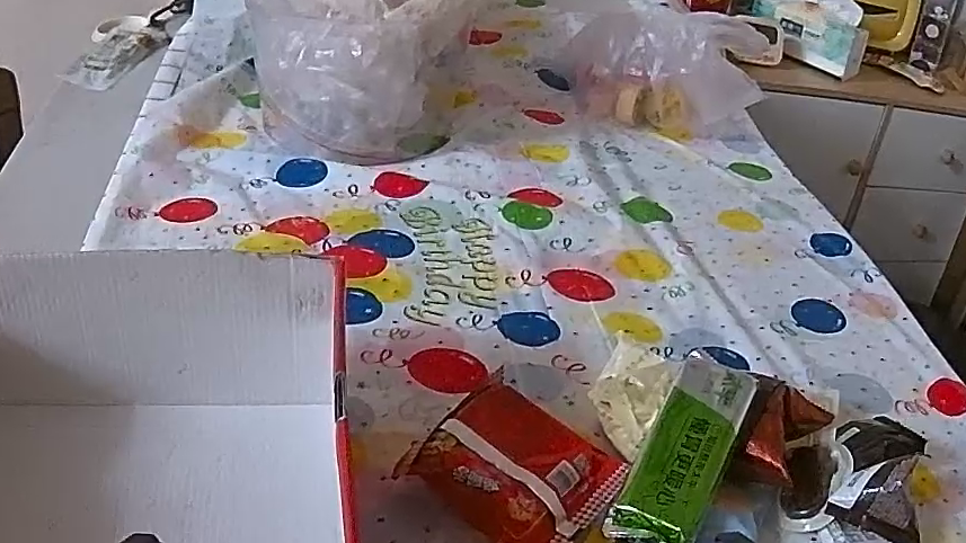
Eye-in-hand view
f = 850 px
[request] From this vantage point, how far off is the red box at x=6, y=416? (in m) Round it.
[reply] 0.44 metres.
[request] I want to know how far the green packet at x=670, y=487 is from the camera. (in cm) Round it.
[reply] 41 centimetres.
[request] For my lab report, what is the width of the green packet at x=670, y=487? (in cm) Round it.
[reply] 4 centimetres.
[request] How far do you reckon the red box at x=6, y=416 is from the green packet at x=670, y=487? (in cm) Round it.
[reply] 37 centimetres.
